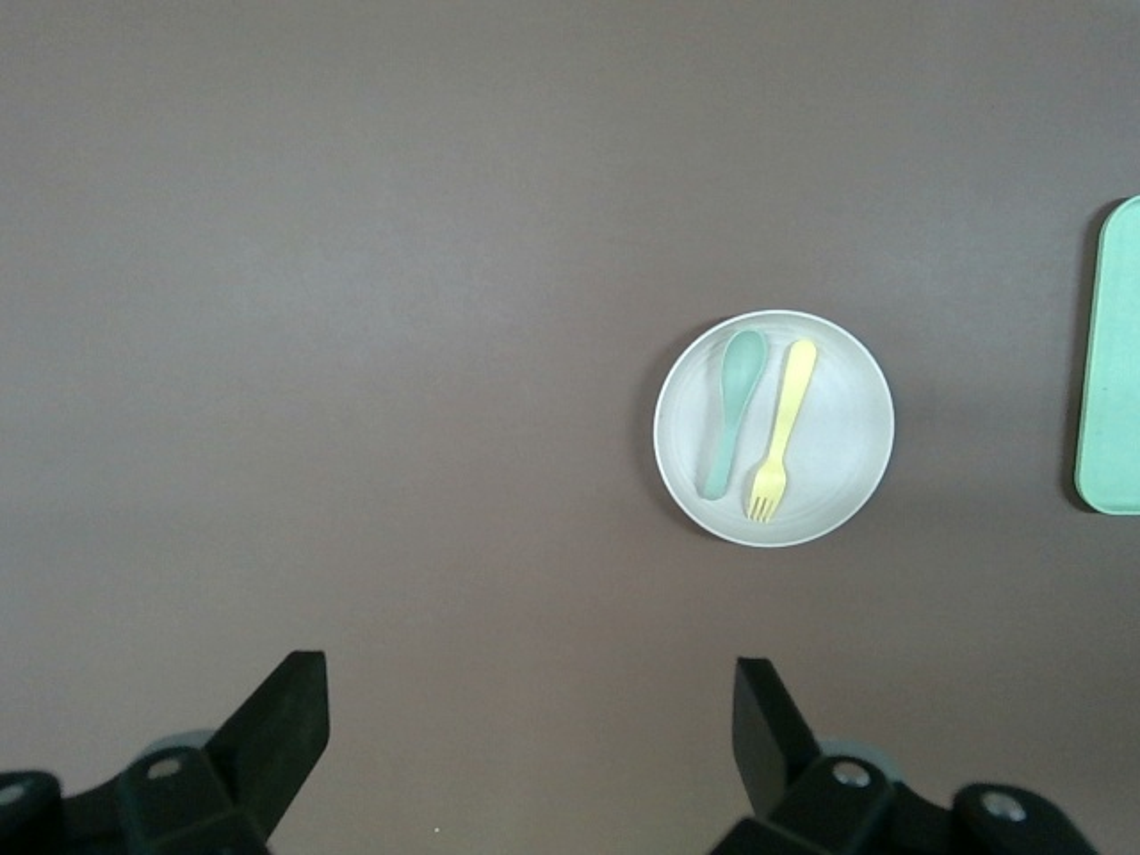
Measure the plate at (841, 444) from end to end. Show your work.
Actual size ≈ 20.1 cm
Edges: (654, 428), (893, 428)
Apparent size = 893 − 654 = 239 px
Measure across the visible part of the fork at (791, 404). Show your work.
Actual size ≈ 15.7 cm
Edges: (759, 520), (809, 341)
Apparent size = √((809 − 759)² + (520 − 341)²) = 186 px
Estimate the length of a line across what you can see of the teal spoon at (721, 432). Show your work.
Actual size ≈ 14.3 cm
Edges: (703, 494), (752, 332)
Apparent size = √((752 − 703)² + (494 − 332)²) = 169 px
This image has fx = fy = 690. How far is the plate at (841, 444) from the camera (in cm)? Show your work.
Depth = focal length × actual size ÷ apparent size = 690 × 20.1 ÷ 239 = 58.0 cm
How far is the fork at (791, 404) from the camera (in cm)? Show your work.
Depth = focal length × actual size ÷ apparent size = 690 × 15.7 ÷ 186 = 58.2 cm
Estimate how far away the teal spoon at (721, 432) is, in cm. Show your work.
Depth = focal length × actual size ÷ apparent size = 690 × 14.3 ÷ 169 = 58.4 cm
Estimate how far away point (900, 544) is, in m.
0.605
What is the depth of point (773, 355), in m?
0.582
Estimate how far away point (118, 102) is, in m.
0.568
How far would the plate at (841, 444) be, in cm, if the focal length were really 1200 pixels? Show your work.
Depth = focal length × actual size ÷ apparent size = 1200 × 20.1 ÷ 239 = 100.9 cm
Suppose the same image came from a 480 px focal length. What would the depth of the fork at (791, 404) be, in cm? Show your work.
Depth = focal length × actual size ÷ apparent size = 480 × 15.7 ÷ 186 = 40.5 cm
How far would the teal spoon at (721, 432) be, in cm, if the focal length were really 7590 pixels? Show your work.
Depth = focal length × actual size ÷ apparent size = 7590 × 14.3 ÷ 169 = 642.2 cm
